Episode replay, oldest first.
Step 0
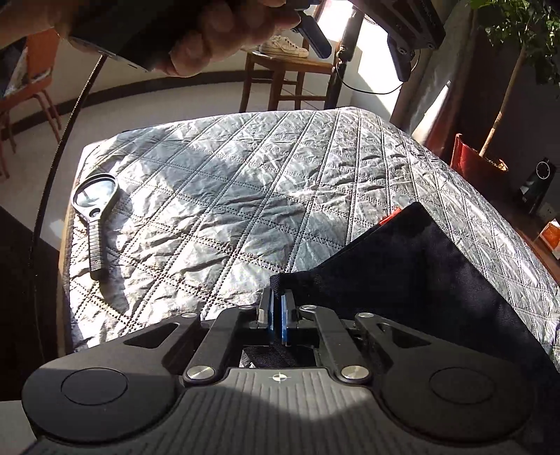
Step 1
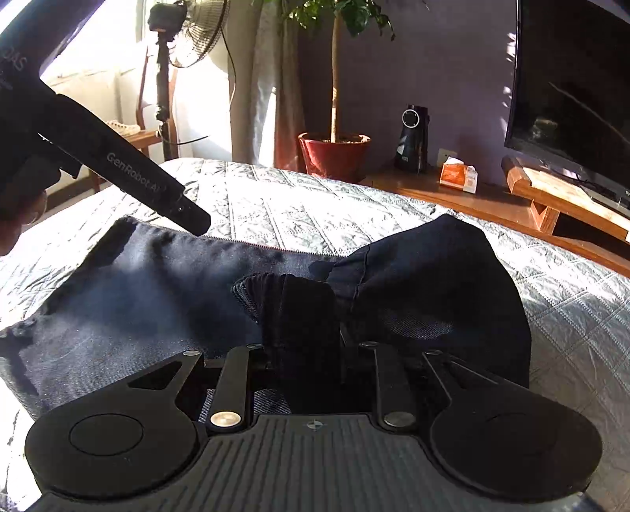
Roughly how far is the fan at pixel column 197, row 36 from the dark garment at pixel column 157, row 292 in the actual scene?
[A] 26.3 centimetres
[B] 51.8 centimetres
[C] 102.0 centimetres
[C] 102.0 centimetres
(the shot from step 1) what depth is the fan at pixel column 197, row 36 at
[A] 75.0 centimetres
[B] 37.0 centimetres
[A] 75.0 centimetres
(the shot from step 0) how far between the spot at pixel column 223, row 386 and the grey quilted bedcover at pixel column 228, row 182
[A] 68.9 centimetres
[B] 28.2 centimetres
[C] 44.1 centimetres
[B] 28.2 centimetres
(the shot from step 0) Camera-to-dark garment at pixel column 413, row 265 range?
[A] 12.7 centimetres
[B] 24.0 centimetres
[B] 24.0 centimetres
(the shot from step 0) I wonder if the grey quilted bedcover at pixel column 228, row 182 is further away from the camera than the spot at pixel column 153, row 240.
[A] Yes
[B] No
[A] Yes
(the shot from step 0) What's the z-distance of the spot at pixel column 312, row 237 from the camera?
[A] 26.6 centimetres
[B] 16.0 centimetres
[A] 26.6 centimetres
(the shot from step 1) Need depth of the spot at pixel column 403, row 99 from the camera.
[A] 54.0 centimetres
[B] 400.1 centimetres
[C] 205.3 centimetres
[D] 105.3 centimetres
[D] 105.3 centimetres
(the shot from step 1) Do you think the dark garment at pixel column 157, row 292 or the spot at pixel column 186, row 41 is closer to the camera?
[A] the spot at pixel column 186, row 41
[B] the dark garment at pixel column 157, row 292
[B] the dark garment at pixel column 157, row 292
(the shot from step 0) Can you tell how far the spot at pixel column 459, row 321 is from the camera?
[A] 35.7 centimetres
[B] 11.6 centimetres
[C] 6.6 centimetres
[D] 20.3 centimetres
[D] 20.3 centimetres
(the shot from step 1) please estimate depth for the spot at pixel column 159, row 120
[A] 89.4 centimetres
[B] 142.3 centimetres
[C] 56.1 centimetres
[A] 89.4 centimetres
